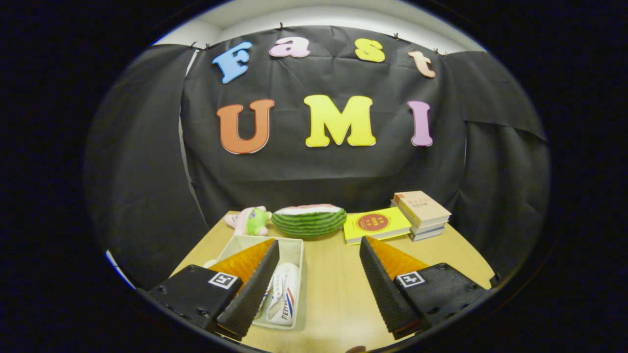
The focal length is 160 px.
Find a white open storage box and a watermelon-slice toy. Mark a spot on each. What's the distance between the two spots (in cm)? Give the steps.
White open storage box: at (296, 247), depth ≈ 33.9 cm
Watermelon-slice toy: at (309, 220), depth ≈ 52.3 cm
Gap across the image ≈ 3.0 cm
Depth gap = 52.3 - 33.9 = 18.4 cm
Total distance = √(gap across the image² + depth gap²) = √(3.0² + 18.4²) = 18.6 cm
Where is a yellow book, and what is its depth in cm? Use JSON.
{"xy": [375, 224], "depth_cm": 58.0}
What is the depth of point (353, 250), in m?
0.51
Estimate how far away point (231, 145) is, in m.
0.72
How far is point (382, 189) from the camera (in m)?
0.81
